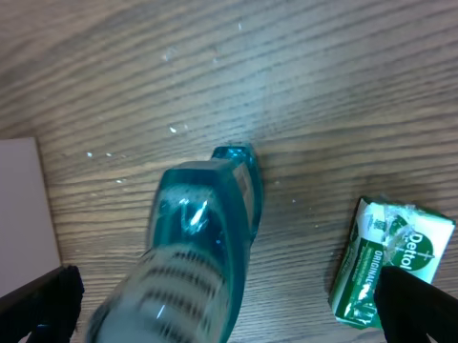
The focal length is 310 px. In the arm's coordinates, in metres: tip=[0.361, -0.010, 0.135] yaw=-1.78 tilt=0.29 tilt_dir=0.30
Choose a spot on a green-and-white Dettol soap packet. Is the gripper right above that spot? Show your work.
Green-and-white Dettol soap packet: pixel (402, 232)
Going straight down, the gripper lands at: (251, 187)
Gap right in the picture: about 0.099 m
Gap up in the picture: about -0.023 m
Picture right, in the arm's axes = (cos(yaw), sin(yaw)) = (cos(-1.78), sin(-1.78)) = (-0.208, -0.978)
Picture up, in the arm's axes = (-sin(yaw), cos(yaw)) = (0.978, -0.208)
Move = gap right * picture right + gap up * picture up = 0.099 * (-0.208, -0.978) + (-0.023) * (0.978, -0.208) = (-0.043, -0.092) m
New position = tip + move = (0.361, -0.010) + (-0.043, -0.092) = (0.318, -0.102) m
Length of the move = sqrt((-0.043)^2 + (-0.092)^2) = 0.102 m
Lined up (within 0.02 m)? 0.102 >= 0.02, so no
